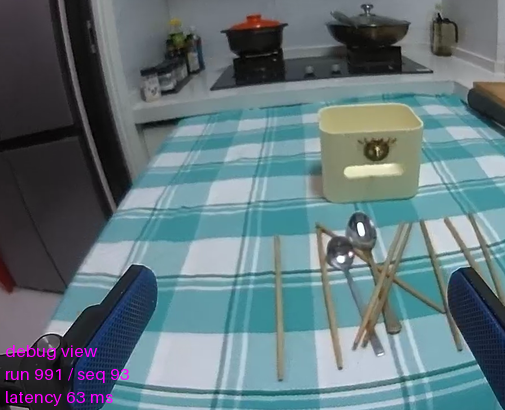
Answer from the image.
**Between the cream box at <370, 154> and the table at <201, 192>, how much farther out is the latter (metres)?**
0.154

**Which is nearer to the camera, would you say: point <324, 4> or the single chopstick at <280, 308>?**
single chopstick at <280, 308>

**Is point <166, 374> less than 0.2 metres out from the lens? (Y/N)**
N

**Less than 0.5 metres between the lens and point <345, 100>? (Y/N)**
N

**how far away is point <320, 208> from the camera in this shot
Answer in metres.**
0.547

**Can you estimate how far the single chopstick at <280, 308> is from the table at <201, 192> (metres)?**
0.321

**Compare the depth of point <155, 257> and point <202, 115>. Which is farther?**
point <202, 115>

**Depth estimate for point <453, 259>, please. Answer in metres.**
0.396

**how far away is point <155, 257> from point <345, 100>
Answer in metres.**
0.723

